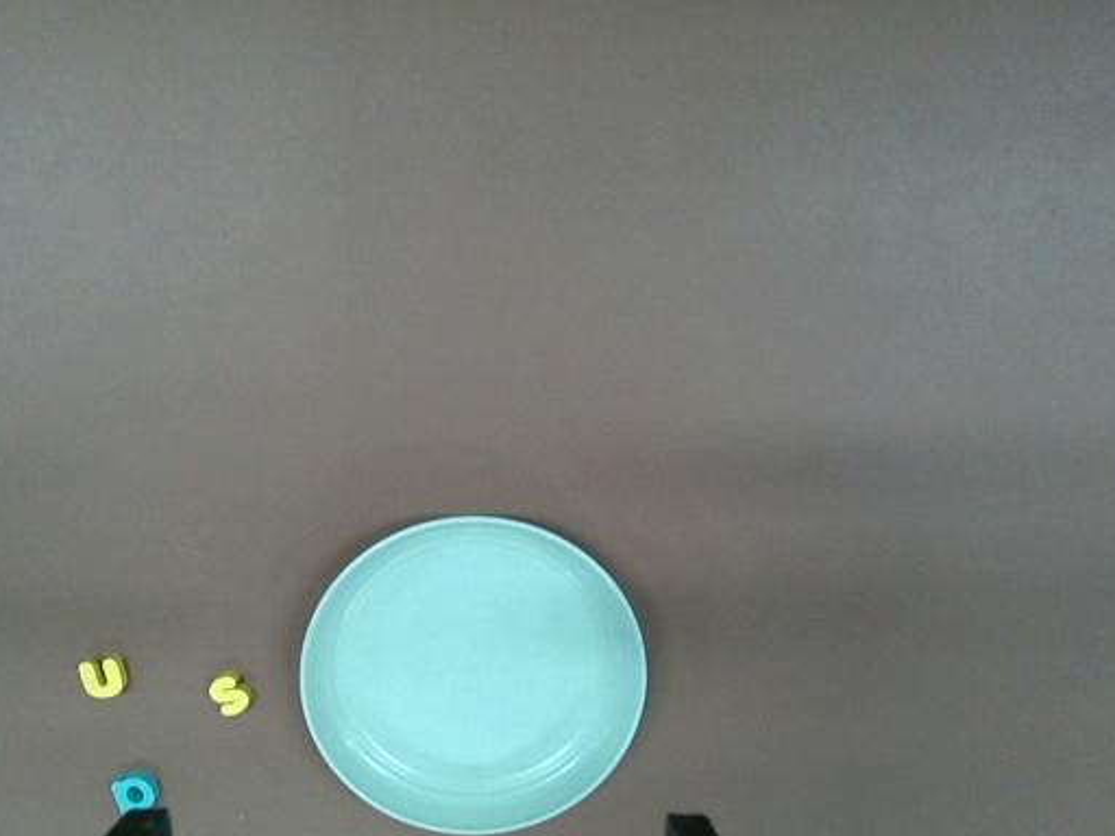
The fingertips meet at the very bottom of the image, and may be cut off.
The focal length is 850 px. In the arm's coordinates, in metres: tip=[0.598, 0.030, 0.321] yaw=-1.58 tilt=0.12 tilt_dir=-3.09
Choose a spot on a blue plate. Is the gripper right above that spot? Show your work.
Blue plate: at (473, 654)
Going straight down, the gripper lands at: (452, 498)
Offset right in the picture ≈ 0.011 m
Offset up in the picture ≈ -0.094 m
Picture right, in the arm's axes = (cos(yaw), sin(yaw)) = (cos(-1.58), sin(-1.58)) = (-0.009, -1.000)
Picture up, in the arm's axes = (-sin(yaw), cos(yaw)) = (1.000, -0.009)
Move = offset right * picture right + offset up * picture up = 0.011 * (-0.009, -1.000) + (-0.094) * (1.000, -0.009) = (-0.094, -0.010) m
Goal = tip + move = (0.598, 0.030) + (-0.094, -0.010) = (0.504, 0.020) m
Distance to move = sqrt((-0.094)^2 + (-0.010)^2) = 0.095 m
Lined up (within 0.02 m)? 0.095 >= 0.02, so no
